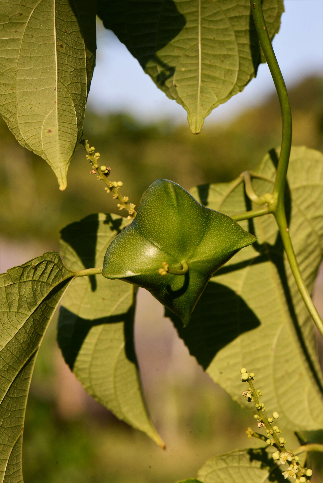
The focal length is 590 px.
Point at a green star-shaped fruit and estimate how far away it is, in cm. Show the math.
Position in the image: (173, 247)
Endpoints: (105, 276), (234, 221)
Size in the image = sqrt((234 - 105)**2 + (276 - 221)**2) = 140 px
Real size ~ 4.0 cm
Distance from the camera = focal length * real size / size in the image = 590 * 4.0 / 140 = 16.9 cm
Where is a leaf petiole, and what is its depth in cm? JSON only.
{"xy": [87, 272], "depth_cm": 19.2}
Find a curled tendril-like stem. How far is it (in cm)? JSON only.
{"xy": [173, 270], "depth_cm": 15.8}
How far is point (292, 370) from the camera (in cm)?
24.3
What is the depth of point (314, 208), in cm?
24.7
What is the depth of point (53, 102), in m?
0.174
